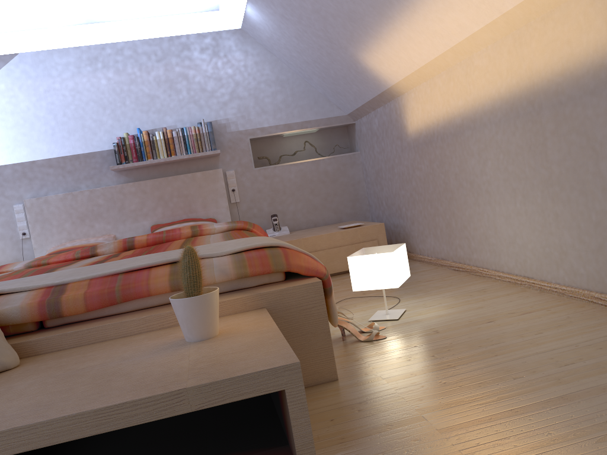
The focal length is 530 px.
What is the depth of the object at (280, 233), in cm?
462.6
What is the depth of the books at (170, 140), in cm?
452.7
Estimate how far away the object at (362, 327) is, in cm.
237.6
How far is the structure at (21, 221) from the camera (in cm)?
442.5
